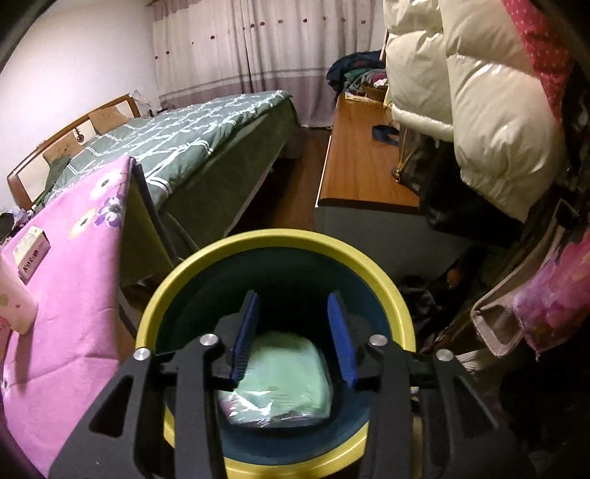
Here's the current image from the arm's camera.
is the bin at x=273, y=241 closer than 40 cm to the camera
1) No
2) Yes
2

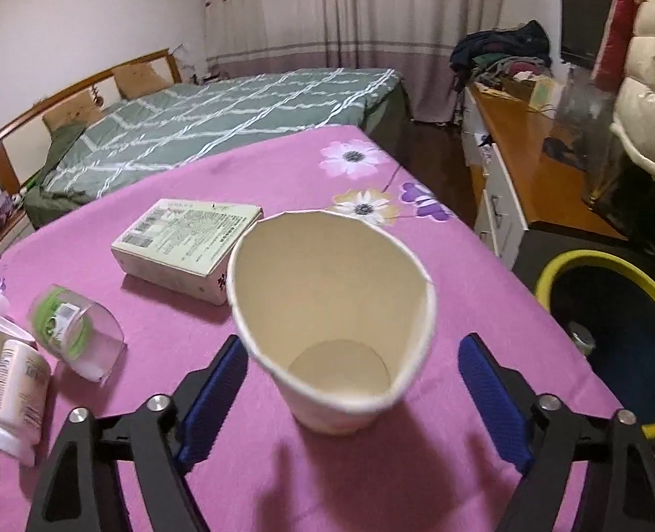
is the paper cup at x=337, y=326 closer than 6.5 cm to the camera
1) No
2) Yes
1

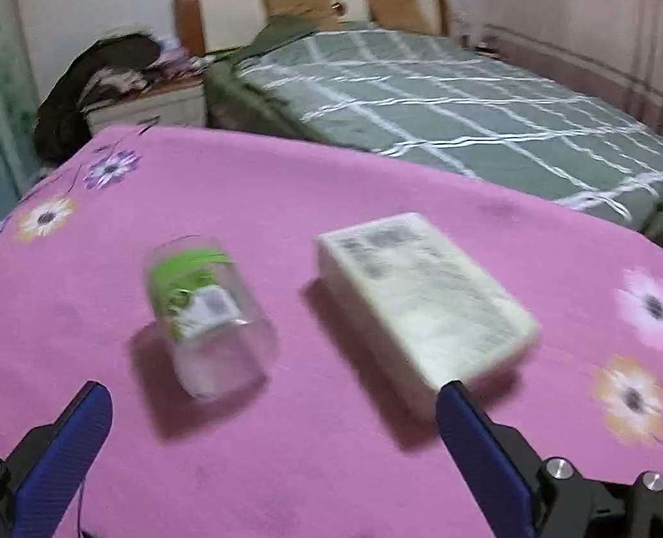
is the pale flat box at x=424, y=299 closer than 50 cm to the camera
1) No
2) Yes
2

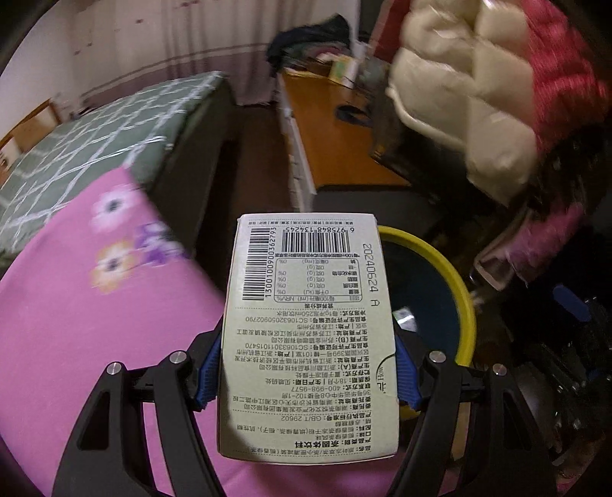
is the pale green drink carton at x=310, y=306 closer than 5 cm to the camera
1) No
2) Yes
1

